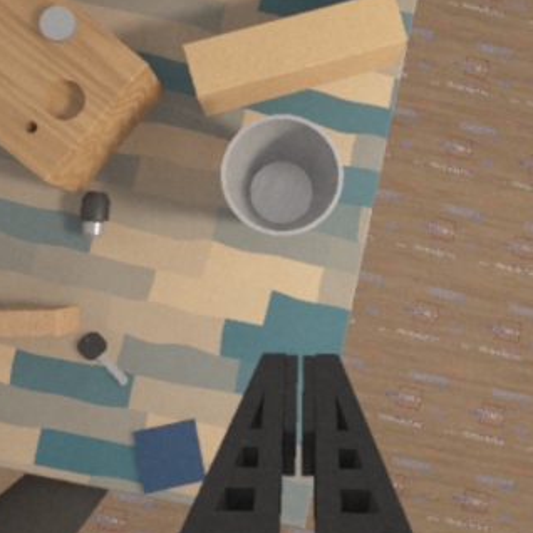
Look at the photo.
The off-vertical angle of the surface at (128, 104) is 0 degrees.
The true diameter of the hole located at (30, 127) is 1 centimetre.
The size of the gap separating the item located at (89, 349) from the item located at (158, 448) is 4 centimetres.
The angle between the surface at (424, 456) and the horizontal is 0 degrees.
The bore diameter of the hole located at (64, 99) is 3 centimetres.
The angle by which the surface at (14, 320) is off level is 1 degree.
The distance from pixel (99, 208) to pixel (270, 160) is 14 centimetres.
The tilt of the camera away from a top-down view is 1 degree.
